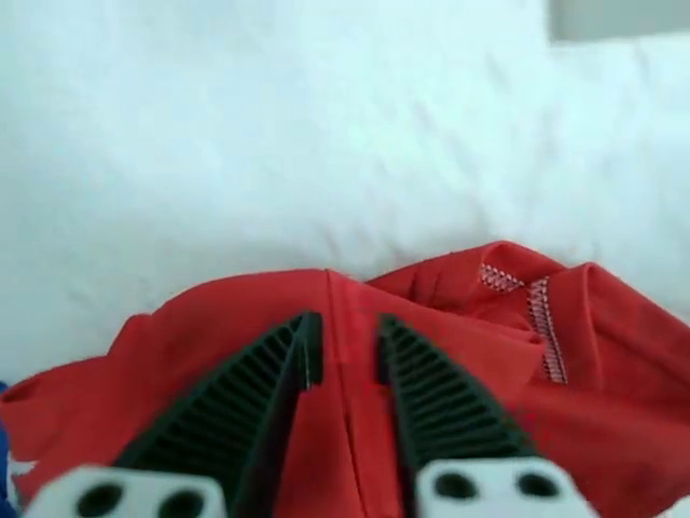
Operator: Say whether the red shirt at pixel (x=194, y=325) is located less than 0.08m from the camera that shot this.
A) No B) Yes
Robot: A
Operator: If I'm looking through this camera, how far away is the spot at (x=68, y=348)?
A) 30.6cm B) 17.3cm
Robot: B
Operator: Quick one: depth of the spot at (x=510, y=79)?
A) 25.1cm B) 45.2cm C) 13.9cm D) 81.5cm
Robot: C
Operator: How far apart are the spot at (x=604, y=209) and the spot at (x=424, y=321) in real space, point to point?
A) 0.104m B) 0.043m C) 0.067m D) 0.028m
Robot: C
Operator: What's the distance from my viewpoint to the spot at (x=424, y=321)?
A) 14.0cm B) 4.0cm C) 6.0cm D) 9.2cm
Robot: A
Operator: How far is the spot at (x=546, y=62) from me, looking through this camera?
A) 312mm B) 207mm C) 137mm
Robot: C
